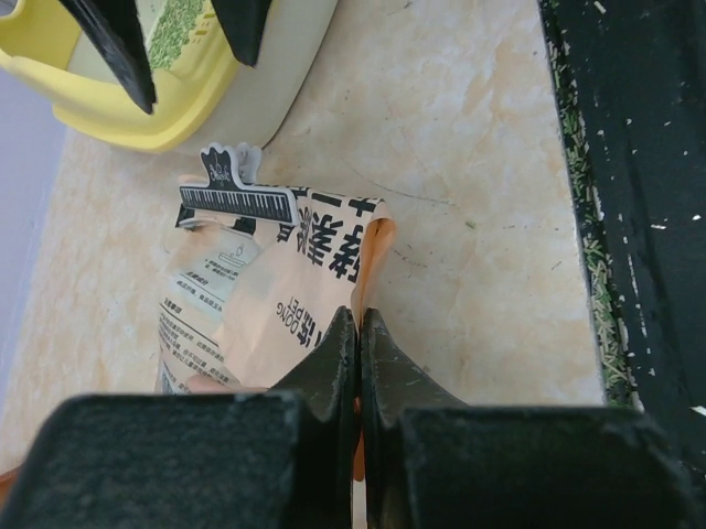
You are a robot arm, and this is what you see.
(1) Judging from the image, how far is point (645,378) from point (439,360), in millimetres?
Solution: 95 millimetres
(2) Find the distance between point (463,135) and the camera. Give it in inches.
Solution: 10.3 inches
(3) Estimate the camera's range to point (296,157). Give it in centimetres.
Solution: 34.5 centimetres
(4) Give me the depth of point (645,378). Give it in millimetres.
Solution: 179 millimetres
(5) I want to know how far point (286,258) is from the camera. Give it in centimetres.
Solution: 22.6 centimetres
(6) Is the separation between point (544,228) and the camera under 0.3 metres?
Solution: yep
